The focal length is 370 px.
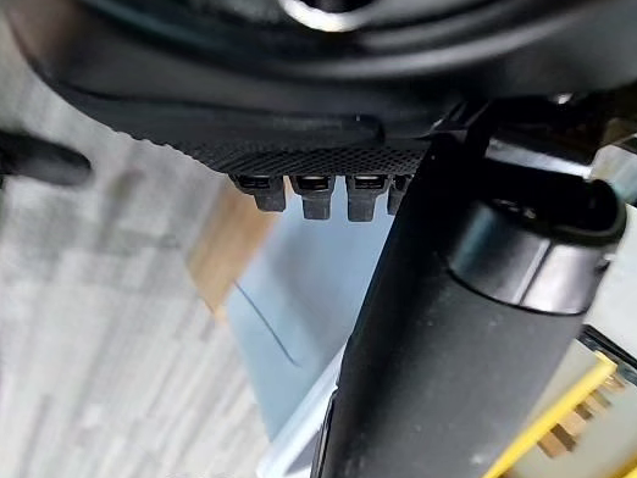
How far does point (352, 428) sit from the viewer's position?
0.070 meters

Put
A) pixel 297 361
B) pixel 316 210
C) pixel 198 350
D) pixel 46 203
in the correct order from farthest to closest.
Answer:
1. pixel 198 350
2. pixel 46 203
3. pixel 297 361
4. pixel 316 210

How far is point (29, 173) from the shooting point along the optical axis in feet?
1.783

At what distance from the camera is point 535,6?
3.8 centimetres

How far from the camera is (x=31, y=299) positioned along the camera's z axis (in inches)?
26.03

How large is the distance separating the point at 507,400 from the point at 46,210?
0.695m

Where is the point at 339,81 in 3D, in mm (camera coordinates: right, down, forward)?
(3, -21, 49)

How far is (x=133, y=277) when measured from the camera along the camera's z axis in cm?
72.7

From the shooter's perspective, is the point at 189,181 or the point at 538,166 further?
the point at 189,181

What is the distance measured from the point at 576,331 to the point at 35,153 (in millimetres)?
651

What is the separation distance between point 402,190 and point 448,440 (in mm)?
88

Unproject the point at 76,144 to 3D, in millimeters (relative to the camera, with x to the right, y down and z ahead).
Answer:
(-345, -135, 561)

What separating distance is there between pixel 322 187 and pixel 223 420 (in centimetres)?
121.6

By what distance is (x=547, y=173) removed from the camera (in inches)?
1.93

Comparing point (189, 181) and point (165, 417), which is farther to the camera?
point (165, 417)

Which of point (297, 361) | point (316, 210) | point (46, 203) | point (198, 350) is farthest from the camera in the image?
point (198, 350)

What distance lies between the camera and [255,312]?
0.561 m

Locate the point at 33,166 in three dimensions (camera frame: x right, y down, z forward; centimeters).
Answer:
(-38.8, -9.9, 53.9)

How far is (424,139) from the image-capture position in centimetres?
5.9

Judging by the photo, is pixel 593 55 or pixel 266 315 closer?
pixel 593 55

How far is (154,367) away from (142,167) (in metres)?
0.503

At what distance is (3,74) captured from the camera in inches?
18.79

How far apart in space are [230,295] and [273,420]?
0.762ft
